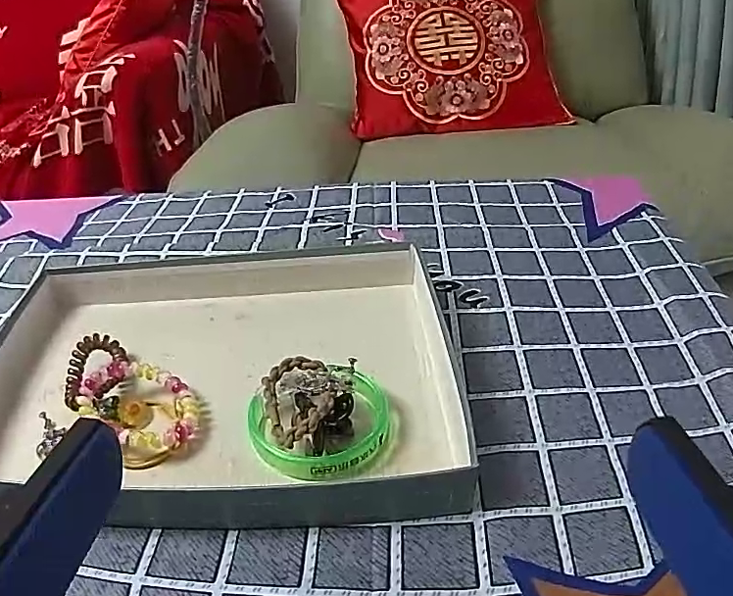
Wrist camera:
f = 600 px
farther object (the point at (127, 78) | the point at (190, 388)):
The point at (127, 78)
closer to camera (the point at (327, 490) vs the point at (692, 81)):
The point at (327, 490)
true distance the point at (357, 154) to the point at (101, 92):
17 inches
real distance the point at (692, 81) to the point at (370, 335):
42 inches
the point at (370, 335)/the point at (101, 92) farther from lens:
The point at (101, 92)
